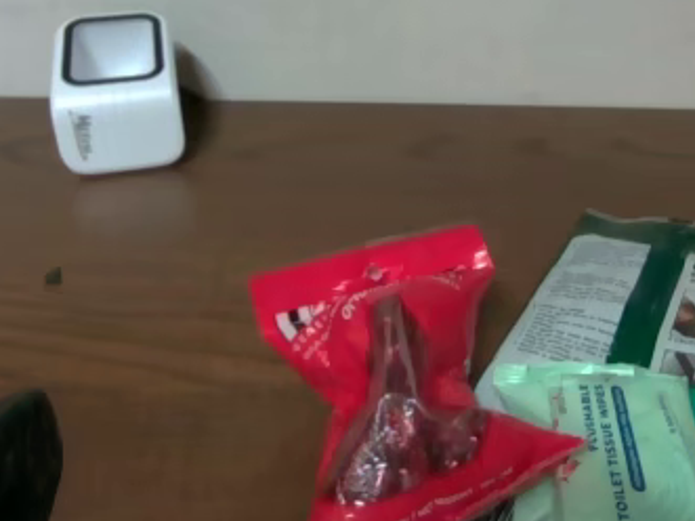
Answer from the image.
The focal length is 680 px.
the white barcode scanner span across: 8.4 centimetres
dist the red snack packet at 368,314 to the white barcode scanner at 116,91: 29.7 centimetres
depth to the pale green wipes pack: 22.3 centimetres
